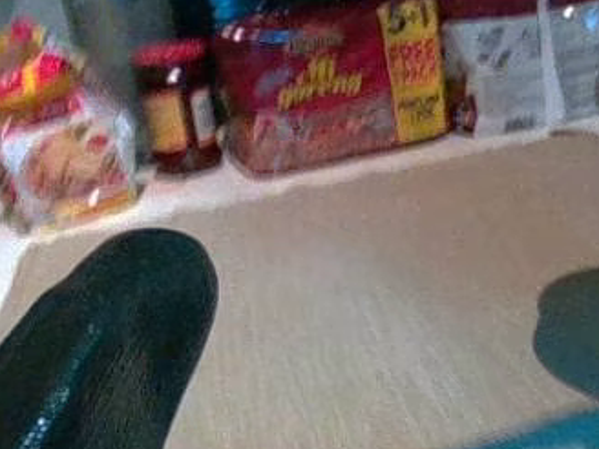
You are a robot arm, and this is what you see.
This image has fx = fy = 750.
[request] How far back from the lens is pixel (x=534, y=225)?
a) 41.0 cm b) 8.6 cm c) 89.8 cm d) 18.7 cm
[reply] a) 41.0 cm
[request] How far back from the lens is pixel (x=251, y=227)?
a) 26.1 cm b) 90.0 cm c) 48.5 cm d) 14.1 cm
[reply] c) 48.5 cm
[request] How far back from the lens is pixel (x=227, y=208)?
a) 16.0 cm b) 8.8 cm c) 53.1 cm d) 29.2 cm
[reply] c) 53.1 cm
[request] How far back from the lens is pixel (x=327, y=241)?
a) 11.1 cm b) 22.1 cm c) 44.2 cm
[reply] c) 44.2 cm
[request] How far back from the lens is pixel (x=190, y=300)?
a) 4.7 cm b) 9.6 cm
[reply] b) 9.6 cm
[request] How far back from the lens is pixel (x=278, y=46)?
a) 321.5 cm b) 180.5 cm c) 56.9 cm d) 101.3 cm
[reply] c) 56.9 cm
